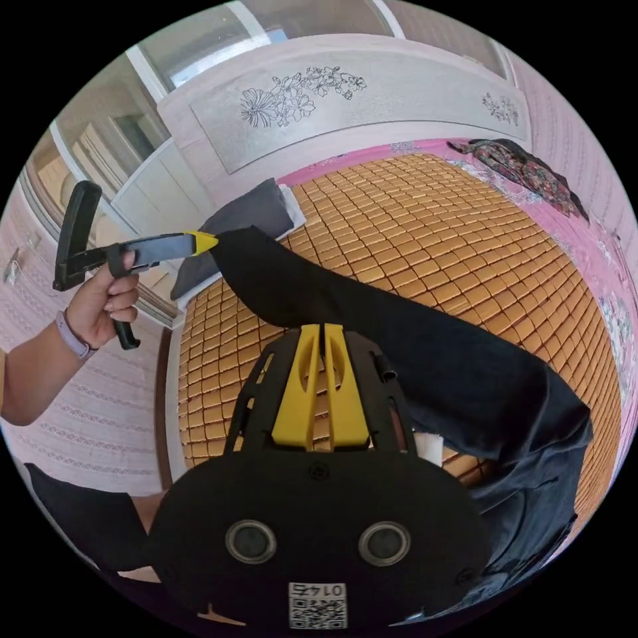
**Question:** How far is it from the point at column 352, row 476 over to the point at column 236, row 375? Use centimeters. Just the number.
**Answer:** 25.2

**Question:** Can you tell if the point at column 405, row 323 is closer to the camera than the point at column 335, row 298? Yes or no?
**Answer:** Yes

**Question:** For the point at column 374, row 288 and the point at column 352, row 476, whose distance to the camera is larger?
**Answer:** point at column 374, row 288

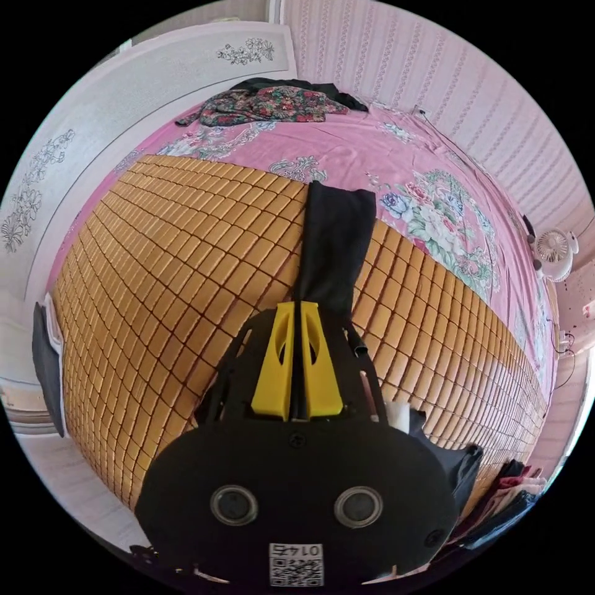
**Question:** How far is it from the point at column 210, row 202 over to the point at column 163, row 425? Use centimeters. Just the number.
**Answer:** 29.3

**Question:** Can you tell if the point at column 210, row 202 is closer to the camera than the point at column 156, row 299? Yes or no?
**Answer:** No

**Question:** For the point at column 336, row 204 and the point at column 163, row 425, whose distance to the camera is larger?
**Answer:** point at column 336, row 204

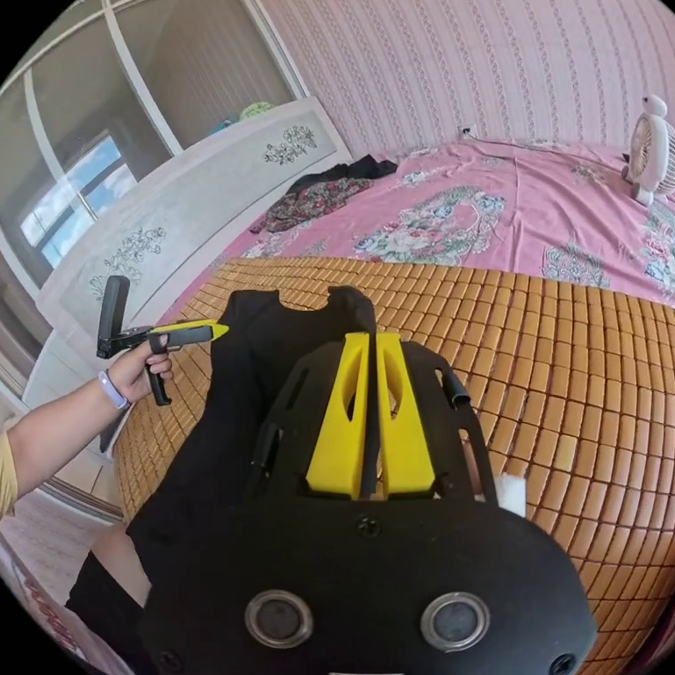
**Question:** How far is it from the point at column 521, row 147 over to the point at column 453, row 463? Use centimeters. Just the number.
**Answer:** 113.8

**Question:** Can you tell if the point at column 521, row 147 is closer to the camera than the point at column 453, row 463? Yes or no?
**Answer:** No

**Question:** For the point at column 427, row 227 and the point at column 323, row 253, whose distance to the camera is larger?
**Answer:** point at column 323, row 253

